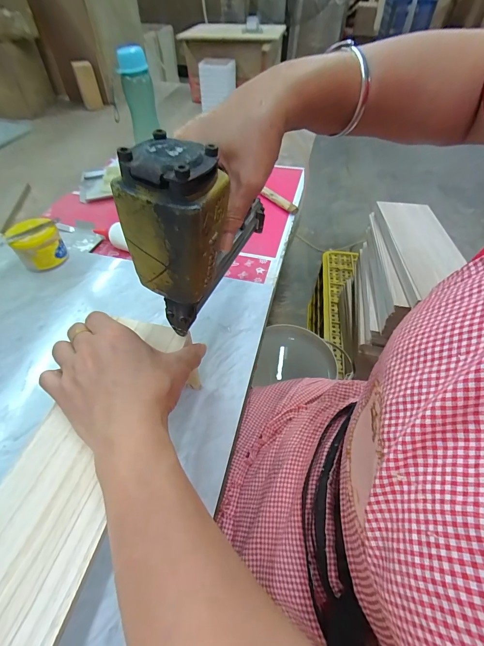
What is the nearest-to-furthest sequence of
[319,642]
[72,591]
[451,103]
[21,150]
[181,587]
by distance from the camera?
[181,587], [72,591], [319,642], [451,103], [21,150]

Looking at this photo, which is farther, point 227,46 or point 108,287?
point 227,46

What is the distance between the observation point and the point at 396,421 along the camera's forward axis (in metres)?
0.174

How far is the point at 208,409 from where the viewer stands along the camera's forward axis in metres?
0.382

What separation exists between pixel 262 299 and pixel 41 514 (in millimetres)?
381

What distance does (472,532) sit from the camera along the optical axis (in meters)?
0.116

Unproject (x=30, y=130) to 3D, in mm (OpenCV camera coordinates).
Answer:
(-728, -662, 1039)

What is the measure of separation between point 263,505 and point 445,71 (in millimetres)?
438

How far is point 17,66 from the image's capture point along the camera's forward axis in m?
1.037

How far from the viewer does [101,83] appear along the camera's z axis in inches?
46.04

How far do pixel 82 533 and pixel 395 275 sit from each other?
0.623m

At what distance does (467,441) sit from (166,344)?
244mm

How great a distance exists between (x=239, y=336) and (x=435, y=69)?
1.145ft

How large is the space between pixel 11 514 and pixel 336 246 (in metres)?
1.824

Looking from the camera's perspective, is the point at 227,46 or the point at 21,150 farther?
the point at 227,46

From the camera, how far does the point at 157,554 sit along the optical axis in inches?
5.86

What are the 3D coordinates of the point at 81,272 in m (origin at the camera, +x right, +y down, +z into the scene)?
(-0.289, -0.091, 0.544)

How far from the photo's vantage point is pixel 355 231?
6.809 feet

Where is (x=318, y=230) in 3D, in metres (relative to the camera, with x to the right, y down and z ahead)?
(0.488, -0.594, 1.934)

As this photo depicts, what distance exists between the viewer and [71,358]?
0.260 meters

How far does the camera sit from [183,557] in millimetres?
148

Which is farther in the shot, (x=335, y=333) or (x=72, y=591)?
(x=335, y=333)

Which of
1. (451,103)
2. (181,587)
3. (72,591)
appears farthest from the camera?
(451,103)
